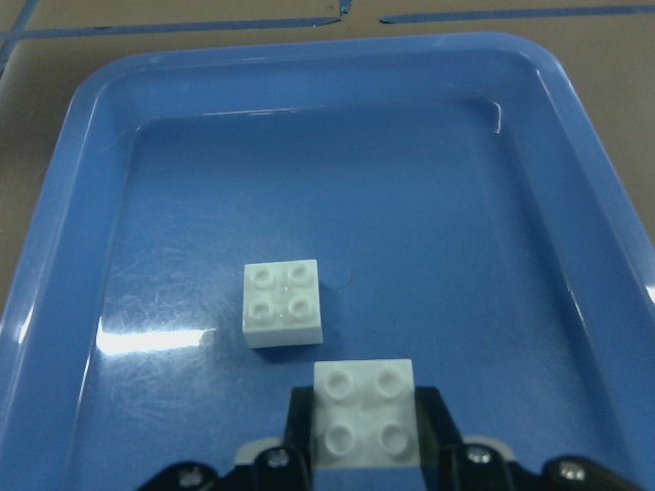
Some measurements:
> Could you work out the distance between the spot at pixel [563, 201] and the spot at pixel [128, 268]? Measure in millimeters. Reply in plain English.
About 212 millimetres, straight-line.
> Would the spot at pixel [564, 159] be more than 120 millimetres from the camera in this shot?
Yes
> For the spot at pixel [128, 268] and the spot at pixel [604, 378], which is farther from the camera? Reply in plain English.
I think the spot at pixel [128, 268].
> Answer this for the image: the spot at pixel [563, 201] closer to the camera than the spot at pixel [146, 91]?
Yes
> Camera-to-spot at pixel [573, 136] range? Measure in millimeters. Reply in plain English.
About 226 millimetres.
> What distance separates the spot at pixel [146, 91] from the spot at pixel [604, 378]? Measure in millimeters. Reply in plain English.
About 273 millimetres apart.
